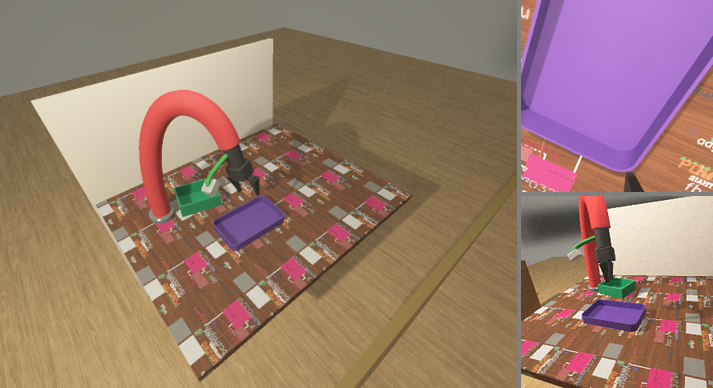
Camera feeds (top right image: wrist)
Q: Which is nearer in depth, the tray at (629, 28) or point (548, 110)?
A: tray at (629, 28)
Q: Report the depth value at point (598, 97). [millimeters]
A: 277
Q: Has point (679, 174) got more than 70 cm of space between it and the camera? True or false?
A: False
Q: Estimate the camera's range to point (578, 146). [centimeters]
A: 29.2
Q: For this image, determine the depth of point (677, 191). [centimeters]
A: 33.5
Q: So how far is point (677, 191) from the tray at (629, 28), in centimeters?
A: 19.8
